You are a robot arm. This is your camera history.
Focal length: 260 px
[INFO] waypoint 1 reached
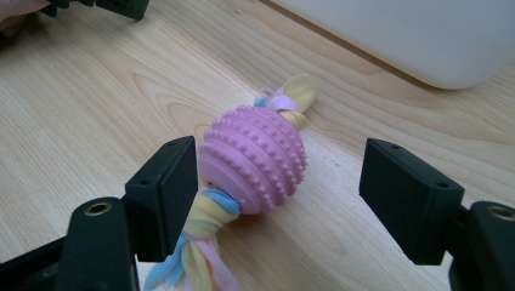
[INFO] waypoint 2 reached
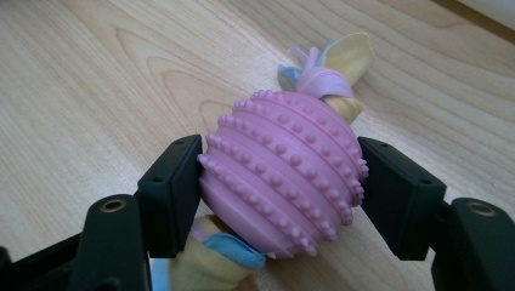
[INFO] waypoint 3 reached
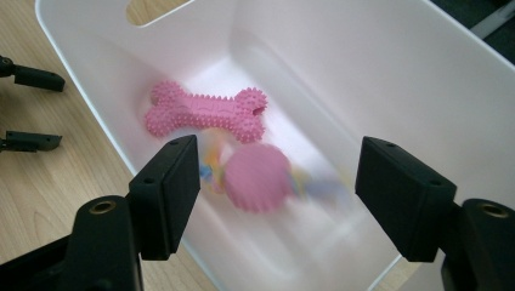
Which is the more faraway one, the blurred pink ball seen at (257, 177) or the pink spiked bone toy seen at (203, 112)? The pink spiked bone toy.
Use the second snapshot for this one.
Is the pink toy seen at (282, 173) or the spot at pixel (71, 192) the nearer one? The pink toy seen at (282, 173).
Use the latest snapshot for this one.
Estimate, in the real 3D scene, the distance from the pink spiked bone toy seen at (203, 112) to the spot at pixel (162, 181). 18.9 cm.
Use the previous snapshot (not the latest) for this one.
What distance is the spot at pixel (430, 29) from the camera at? 14.2 cm.
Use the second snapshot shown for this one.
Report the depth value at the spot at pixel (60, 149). 13.8 cm.
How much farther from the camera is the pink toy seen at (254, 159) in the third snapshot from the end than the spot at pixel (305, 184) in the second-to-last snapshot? 4.7 cm.
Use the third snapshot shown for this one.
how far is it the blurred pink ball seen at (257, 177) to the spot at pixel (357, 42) 13.3 cm.
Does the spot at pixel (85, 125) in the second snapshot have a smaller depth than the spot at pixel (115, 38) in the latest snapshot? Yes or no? Yes.
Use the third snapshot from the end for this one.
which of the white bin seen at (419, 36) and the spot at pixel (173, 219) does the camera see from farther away The white bin seen at (419, 36).
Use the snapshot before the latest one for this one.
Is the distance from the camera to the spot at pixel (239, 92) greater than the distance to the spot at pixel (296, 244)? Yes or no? Yes.
